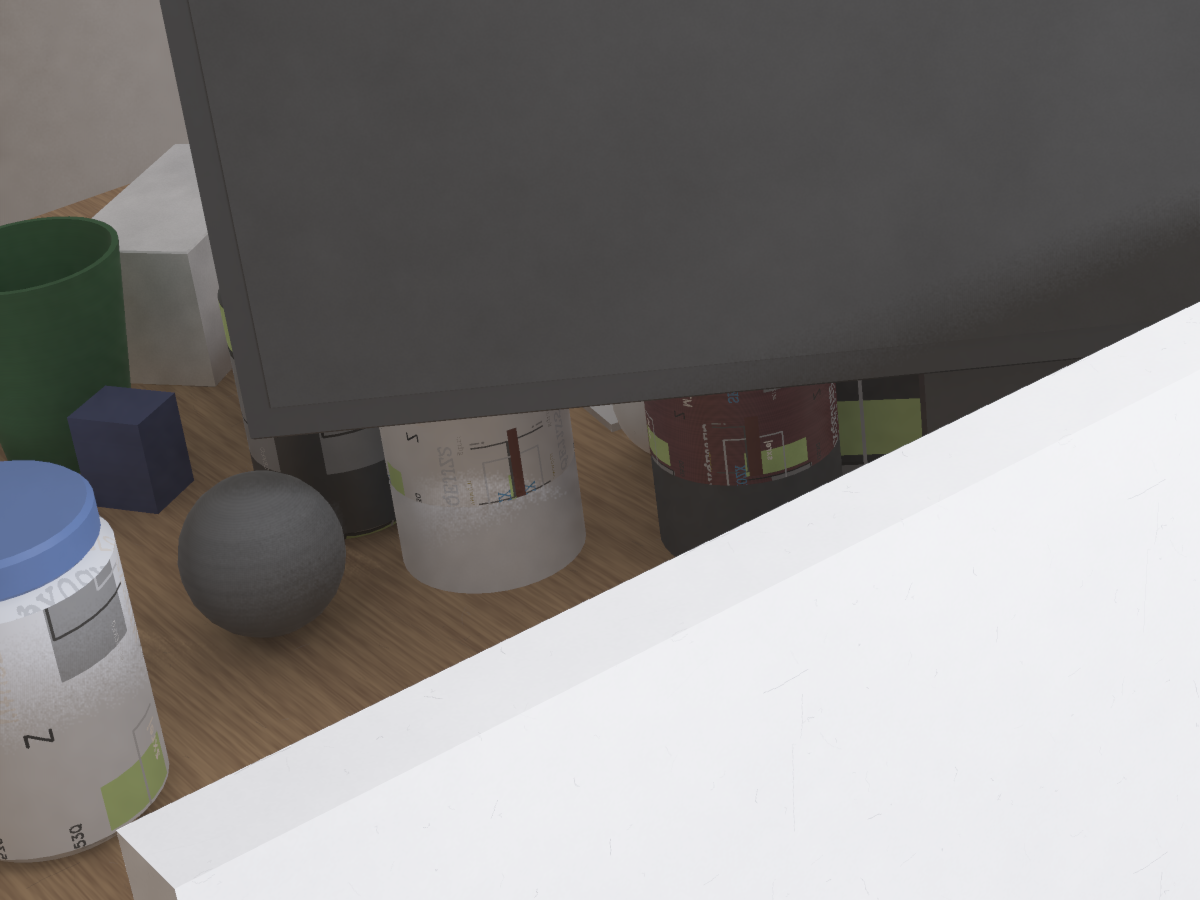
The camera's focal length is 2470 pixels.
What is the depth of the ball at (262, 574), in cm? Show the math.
Actual span ≈ 6.4 cm
Opposite edges: (262, 470), (262, 637)
Span in the image = 637 - 470 = 167 px
Distance from the camera = focal length · actual span / span in the image = 2470 · 6.4 / 167 = 94.7 cm
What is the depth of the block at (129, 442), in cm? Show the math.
Actual span ≈ 5.6 cm
Opposite edges: (117, 387), (144, 512)
Span in the image = √((144 - 117)² + (512 - 387)²) = 128 px
Distance from the camera = focal length · actual span / span in the image = 2470 · 5.6 / 128 = 108.1 cm
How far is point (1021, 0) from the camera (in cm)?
75.3
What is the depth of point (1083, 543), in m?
0.473
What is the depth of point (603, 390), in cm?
82.0
